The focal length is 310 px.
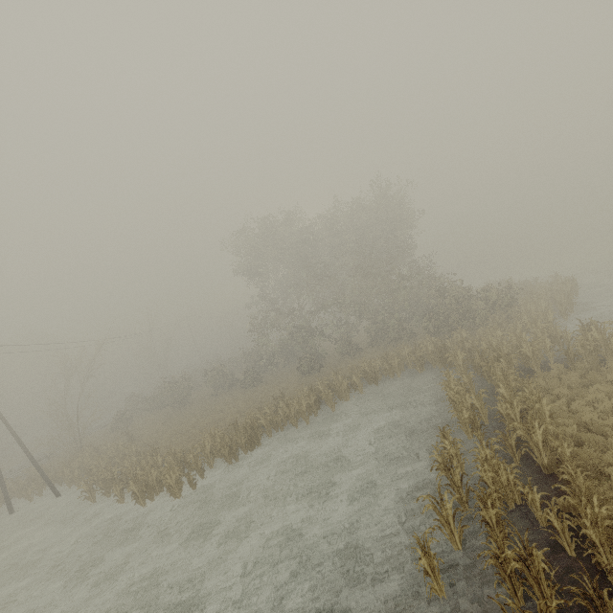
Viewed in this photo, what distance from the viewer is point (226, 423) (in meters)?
24.2

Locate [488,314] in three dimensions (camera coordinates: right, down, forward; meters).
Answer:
(12.86, 0.58, 21.72)

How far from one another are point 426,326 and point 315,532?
750 inches

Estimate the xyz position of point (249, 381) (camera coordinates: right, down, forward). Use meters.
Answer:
(-6.03, 7.95, 32.41)

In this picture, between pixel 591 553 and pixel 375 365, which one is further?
pixel 375 365

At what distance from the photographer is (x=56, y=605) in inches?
441

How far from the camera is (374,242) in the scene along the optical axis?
97.0 ft

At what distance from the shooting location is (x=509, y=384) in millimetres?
13242

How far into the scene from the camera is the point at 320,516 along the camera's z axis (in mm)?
10820

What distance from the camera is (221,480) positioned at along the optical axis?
628 inches

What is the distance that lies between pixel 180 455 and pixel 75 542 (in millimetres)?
5720

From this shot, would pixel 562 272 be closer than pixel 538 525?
No

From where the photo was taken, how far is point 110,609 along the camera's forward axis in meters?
10.1

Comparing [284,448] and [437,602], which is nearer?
[437,602]

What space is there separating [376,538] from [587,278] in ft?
114

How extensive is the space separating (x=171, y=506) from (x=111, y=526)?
3.31 metres

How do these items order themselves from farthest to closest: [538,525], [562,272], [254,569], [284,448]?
[562,272] → [284,448] → [254,569] → [538,525]

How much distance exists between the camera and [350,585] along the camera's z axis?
7938 mm

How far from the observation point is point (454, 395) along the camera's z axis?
13.2 meters

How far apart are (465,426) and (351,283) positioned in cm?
2016

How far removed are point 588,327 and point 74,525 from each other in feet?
94.5

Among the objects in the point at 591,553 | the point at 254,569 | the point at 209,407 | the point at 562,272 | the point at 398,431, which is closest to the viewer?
the point at 591,553

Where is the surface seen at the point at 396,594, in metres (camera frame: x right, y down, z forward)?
(2.13, 6.85, 7.30)
